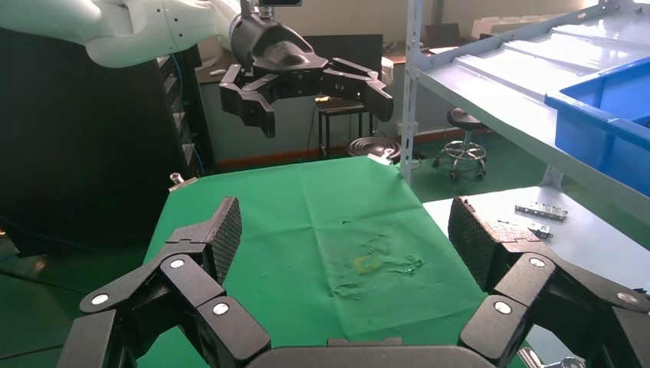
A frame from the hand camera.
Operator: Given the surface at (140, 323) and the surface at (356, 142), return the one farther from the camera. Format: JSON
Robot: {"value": "surface at (356, 142)"}
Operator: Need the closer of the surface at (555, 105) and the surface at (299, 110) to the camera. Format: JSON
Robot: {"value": "surface at (555, 105)"}
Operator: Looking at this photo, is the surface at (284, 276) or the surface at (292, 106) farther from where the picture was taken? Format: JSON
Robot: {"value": "surface at (292, 106)"}
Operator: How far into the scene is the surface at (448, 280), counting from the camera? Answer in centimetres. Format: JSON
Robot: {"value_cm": 57.3}
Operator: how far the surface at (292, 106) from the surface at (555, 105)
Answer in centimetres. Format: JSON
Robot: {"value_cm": 223.0}
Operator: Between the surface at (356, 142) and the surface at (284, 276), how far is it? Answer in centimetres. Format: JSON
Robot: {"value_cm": 156.7}
